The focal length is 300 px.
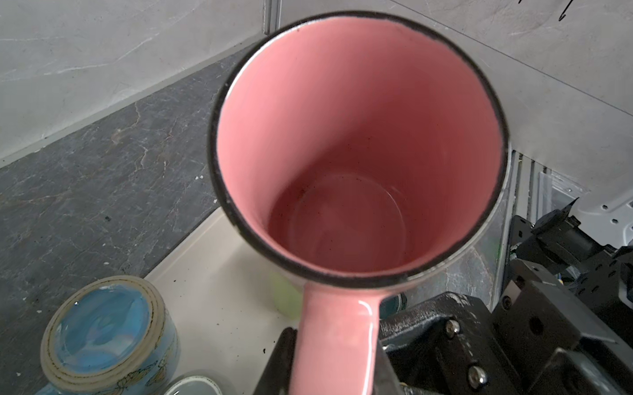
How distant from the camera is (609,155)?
1.994 ft

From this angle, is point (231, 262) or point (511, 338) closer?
point (511, 338)

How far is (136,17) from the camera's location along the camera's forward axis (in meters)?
0.531

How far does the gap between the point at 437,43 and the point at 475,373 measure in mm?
114

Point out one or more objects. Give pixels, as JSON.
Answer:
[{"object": "pink mug", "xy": [357, 141]}]

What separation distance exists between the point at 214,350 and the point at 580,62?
2.543 feet

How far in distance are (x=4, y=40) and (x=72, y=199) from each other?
8.41 inches

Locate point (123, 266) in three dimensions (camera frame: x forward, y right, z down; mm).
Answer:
(401, -247, 82)

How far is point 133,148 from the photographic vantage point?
0.508 metres

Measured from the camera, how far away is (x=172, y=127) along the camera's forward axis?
1.810ft

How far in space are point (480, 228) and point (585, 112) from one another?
754 mm

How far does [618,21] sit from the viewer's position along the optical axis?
0.480 m

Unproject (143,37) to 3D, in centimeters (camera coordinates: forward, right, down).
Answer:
(55.8, -32.5, -28.4)

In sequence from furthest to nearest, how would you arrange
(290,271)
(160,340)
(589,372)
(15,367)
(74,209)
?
(74,209) > (15,367) > (160,340) > (589,372) > (290,271)

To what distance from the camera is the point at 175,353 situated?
0.326 meters

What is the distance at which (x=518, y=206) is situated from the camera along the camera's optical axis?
0.598m

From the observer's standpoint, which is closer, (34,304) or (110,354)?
(110,354)

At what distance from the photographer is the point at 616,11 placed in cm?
47.3
